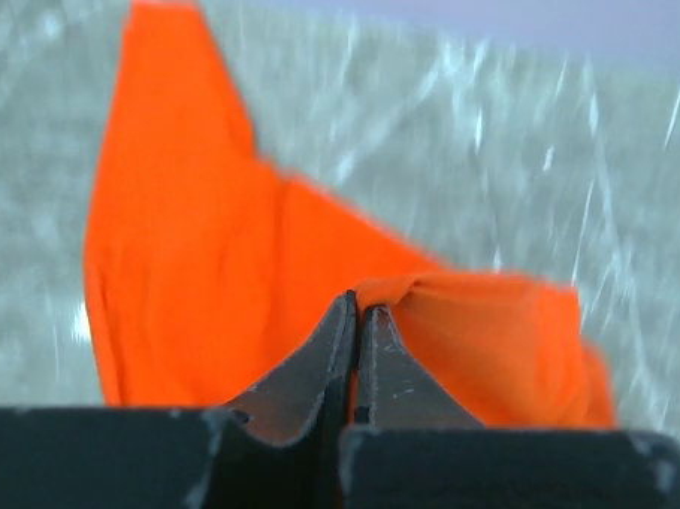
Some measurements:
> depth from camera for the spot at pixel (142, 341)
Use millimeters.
381
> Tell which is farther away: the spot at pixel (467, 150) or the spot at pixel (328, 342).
spot at pixel (467, 150)
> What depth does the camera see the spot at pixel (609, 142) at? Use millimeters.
448
